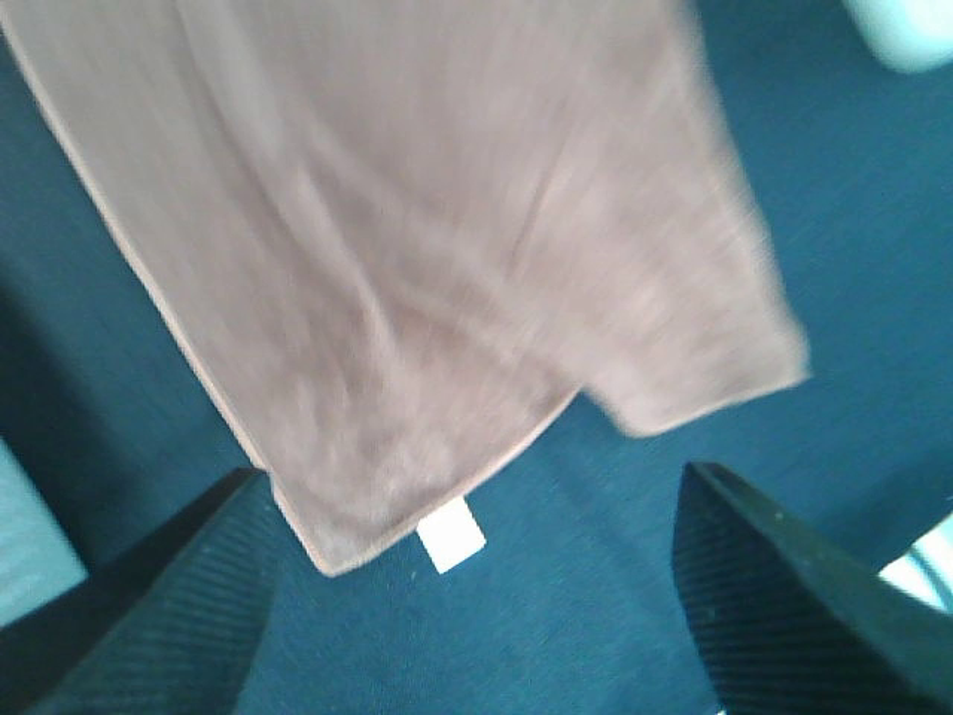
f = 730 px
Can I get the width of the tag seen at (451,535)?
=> Around 3.2 cm across.
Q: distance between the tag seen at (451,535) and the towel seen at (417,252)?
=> The distance is about 15.9 cm.
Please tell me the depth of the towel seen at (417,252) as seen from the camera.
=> It's 41.7 cm away.
